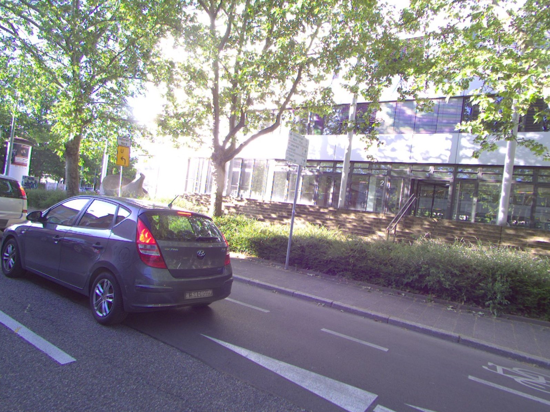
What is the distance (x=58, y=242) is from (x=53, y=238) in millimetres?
176

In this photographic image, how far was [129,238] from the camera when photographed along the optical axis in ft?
13.3

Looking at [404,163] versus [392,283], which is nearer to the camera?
[392,283]

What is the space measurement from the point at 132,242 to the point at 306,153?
6.20m

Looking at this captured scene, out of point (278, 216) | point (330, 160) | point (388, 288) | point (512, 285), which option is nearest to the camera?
point (512, 285)

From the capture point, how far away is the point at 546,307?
21.0ft

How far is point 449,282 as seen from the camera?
23.4ft

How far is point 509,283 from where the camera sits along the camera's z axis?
6673 millimetres

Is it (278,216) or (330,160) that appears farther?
(330,160)

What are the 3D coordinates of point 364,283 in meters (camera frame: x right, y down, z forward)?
(2.23, 1.84, 8.26)

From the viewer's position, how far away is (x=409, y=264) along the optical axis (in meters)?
7.87

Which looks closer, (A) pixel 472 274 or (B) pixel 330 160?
(A) pixel 472 274

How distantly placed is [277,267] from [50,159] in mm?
50862

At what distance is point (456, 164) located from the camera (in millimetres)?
18840

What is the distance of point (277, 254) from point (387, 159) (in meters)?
13.9

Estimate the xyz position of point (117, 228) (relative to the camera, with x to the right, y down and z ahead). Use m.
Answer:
(-1.92, 0.27, 4.21)

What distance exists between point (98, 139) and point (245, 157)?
10.8 metres

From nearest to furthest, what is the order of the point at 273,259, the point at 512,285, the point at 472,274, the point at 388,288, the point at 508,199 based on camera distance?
the point at 512,285
the point at 472,274
the point at 388,288
the point at 273,259
the point at 508,199

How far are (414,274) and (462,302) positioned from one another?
109 centimetres

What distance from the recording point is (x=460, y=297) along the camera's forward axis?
702 centimetres

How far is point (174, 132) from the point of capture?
41.2ft

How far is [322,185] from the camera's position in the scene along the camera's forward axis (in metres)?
32.7

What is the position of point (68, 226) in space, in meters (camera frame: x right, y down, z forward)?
(-2.83, 0.28, 4.78)
